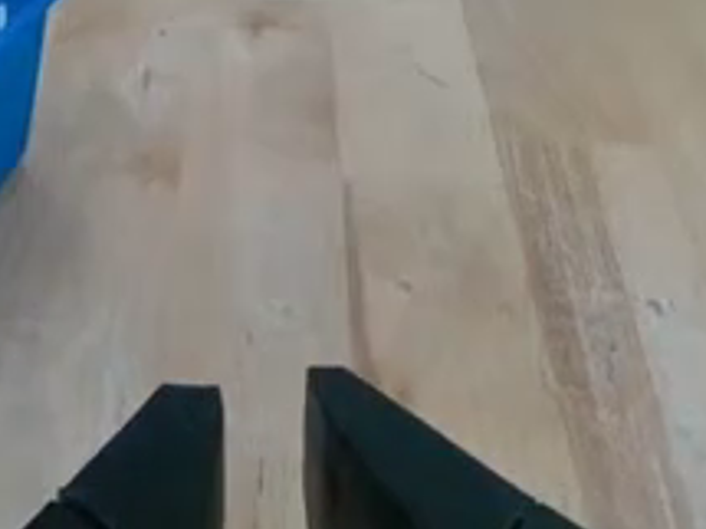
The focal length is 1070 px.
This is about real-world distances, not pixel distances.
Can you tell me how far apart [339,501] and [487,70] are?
279 mm

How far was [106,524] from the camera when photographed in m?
0.070

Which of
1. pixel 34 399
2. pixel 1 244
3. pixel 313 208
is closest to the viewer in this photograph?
pixel 34 399

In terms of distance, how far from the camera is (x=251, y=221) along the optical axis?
0.292 m

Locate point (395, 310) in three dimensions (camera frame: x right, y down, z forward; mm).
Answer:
(9, 11, 275)

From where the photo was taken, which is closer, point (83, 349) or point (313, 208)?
point (83, 349)

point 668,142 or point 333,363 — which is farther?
point 668,142

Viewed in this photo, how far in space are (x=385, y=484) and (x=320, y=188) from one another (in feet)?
0.744

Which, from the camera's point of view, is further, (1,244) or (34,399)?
(1,244)

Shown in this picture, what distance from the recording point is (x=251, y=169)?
1.007 ft

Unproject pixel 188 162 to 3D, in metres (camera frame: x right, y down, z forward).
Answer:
(-0.048, -0.030, 0.306)

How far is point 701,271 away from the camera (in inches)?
11.75

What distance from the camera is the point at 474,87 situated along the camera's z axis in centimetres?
34.7

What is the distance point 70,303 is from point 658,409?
0.142 m

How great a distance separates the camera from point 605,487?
0.246 m

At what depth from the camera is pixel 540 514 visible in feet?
0.256

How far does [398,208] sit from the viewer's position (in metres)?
0.302

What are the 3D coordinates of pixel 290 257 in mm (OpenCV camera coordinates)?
(-17, -2, 284)

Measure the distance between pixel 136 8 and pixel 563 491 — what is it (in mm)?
217

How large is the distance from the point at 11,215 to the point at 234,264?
0.209 ft

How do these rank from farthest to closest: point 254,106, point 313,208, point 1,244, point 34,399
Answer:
point 254,106
point 313,208
point 1,244
point 34,399

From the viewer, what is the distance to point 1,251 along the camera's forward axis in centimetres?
27.3

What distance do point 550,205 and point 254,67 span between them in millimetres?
103
